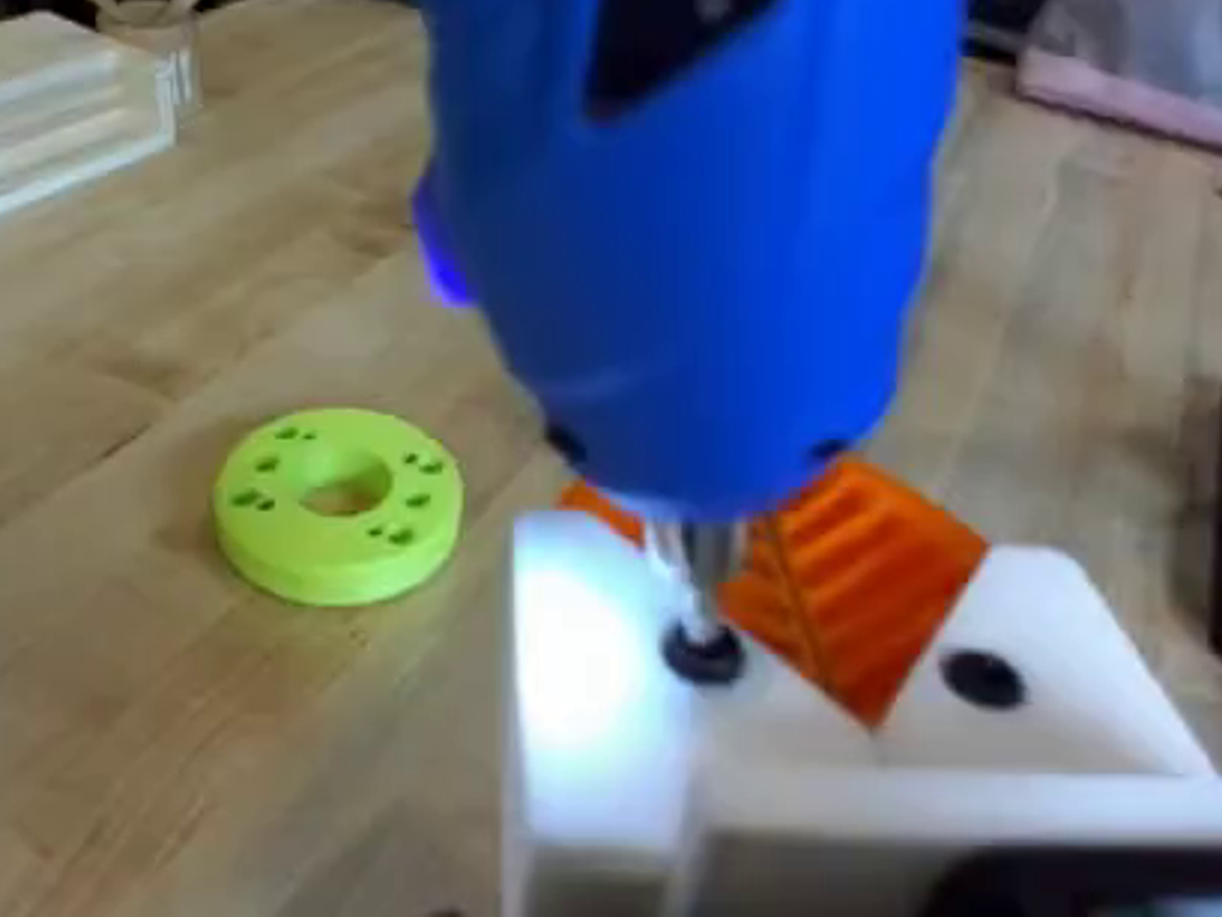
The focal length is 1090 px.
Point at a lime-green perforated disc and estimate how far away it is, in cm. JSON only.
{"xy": [336, 488], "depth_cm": 41.4}
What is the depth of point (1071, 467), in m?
0.468
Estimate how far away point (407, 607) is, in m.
0.377
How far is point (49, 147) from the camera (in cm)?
61.0
